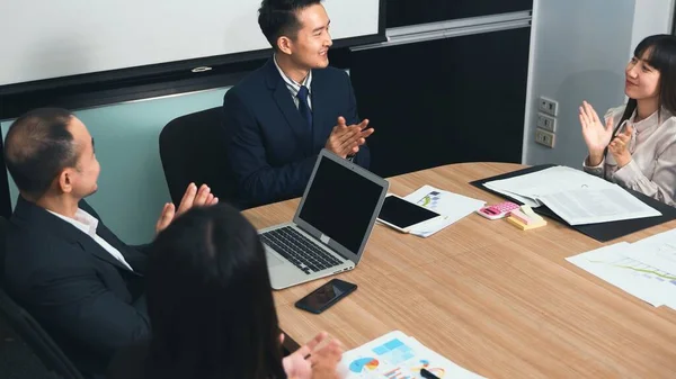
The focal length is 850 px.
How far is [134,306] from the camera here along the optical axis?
6.66 ft

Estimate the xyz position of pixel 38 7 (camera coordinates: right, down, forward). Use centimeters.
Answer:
(-102, -62, 290)

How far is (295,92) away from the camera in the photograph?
2.79 metres

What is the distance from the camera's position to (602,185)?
8.41 feet

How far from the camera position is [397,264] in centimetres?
213

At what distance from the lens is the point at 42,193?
6.24ft

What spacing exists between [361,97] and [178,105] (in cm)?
84

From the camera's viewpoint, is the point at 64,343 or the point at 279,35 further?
the point at 279,35

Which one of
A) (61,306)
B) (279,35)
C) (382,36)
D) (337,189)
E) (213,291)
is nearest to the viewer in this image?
(213,291)

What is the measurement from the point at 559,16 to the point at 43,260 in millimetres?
2874

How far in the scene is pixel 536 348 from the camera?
1.78 metres

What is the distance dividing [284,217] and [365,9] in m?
1.42

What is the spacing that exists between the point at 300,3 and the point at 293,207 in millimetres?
685

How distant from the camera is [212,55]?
327 cm

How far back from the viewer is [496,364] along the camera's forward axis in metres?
1.72

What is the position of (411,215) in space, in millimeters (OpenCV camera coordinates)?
(206, 72, 2385)

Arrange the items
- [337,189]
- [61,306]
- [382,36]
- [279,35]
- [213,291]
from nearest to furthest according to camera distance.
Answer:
[213,291] < [61,306] < [337,189] < [279,35] < [382,36]

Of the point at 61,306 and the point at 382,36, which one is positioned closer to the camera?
the point at 61,306

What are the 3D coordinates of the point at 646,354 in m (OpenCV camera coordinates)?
(0.63, 0.34, 1.75)

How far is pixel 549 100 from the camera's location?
4.08 meters

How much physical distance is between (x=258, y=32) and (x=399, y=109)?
83 centimetres

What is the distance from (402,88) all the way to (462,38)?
14.3 inches
